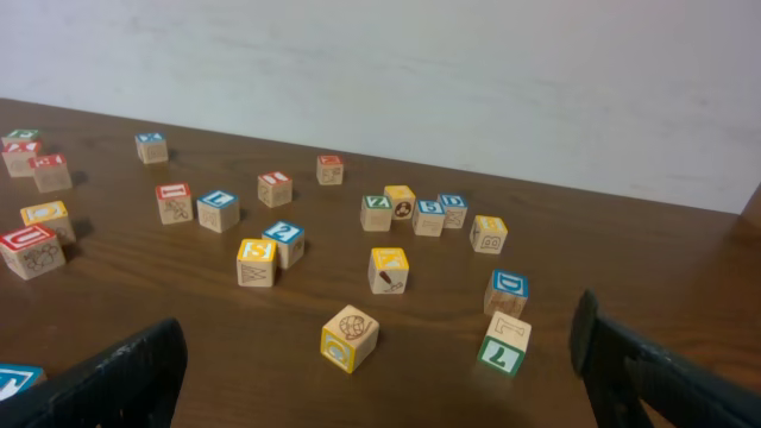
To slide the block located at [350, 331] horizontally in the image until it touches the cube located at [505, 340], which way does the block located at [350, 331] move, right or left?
right
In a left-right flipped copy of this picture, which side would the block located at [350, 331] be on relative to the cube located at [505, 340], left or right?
right
